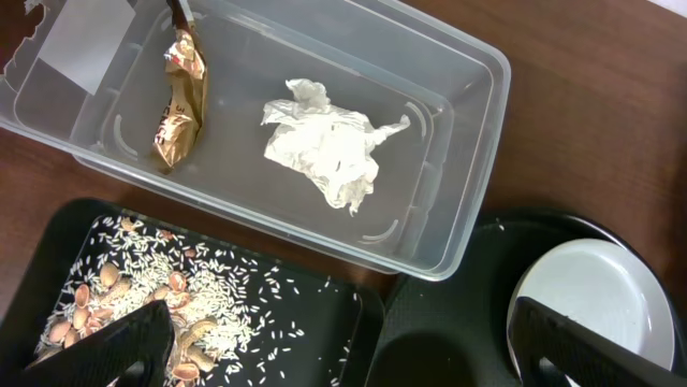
Q: Need the left-right offset of the white tissue seen at (x=325, y=139) wrt the fingertips. Use millimeters.
A: 16 to the left
Q: Determine the axial distance between the fingertips and the white tissue seen at (x=325, y=139). Use millimeters. Number only.
A: 217
Q: What is the fingertip distance to the gold-brown wrapper seen at (x=179, y=129) (millimeters)? Number only.
A: 253
Q: How far is the plate seen at (x=587, y=280) from my fingertips (millimeters)? Number only.
A: 387
Q: Sideways distance, fingertips to the black tray seen at (x=339, y=317) (millimeters)?
A: 4 to the left
Q: How far does the hand need to go straight ahead to be even with the black tray seen at (x=339, y=317) (millimeters)? Number only.
A: 172
